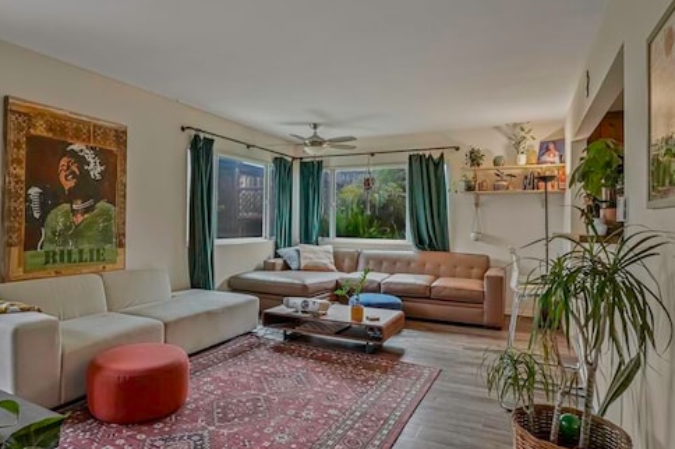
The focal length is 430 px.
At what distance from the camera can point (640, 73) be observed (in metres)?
1.97

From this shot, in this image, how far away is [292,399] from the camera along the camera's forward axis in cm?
293

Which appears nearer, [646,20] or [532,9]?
[646,20]

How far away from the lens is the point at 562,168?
5375mm

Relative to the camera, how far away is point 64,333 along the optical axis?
9.34 ft

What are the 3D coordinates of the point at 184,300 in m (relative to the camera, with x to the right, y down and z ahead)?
(-1.52, 0.75, 4.12)

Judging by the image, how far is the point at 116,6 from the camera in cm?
256

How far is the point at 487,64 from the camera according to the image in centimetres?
365

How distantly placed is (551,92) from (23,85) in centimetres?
473

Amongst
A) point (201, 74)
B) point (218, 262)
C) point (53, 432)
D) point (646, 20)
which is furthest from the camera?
point (218, 262)

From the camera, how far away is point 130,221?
4.13 meters

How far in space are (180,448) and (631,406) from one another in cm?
220

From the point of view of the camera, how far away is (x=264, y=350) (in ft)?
13.0

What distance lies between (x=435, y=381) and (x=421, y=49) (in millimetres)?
2549

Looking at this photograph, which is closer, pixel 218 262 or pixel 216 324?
pixel 216 324

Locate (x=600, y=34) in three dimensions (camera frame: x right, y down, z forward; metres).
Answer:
(1.71, -1.25, 2.98)

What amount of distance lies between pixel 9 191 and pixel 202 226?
2044mm

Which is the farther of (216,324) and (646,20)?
(216,324)

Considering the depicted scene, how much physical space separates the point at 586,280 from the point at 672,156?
488 mm

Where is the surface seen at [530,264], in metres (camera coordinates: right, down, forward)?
(2.45, 0.51, 5.70)

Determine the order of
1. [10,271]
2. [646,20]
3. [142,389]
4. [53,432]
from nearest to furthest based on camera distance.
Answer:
[53,432], [646,20], [142,389], [10,271]

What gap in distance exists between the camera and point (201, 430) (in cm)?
244

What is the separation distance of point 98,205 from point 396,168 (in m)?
4.20
